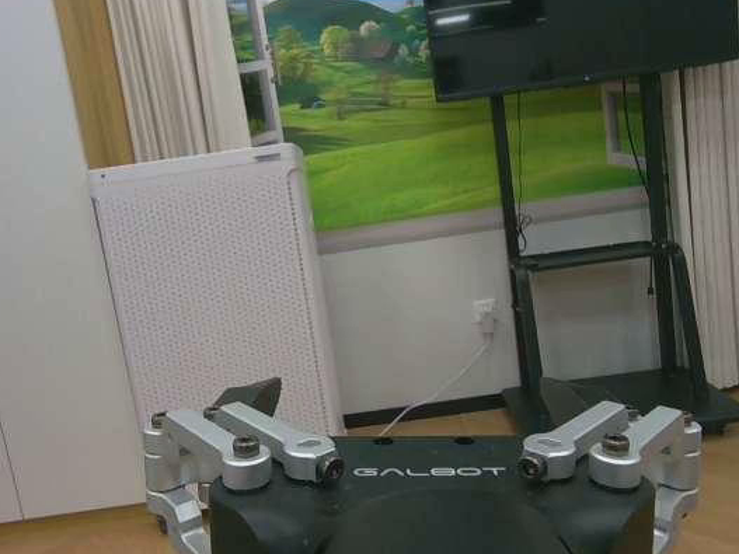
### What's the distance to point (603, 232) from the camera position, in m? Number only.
2.028

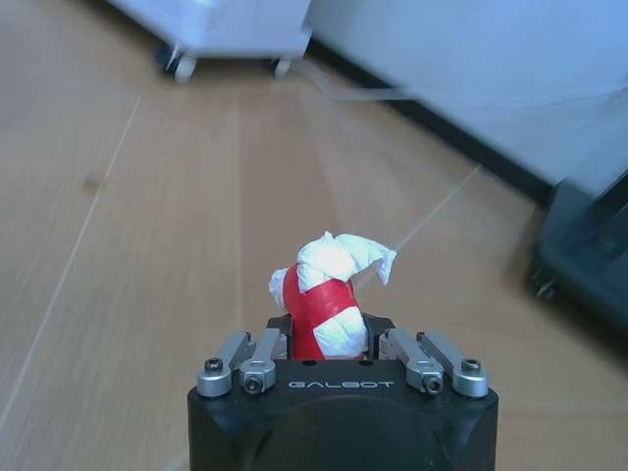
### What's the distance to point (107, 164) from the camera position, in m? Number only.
0.415

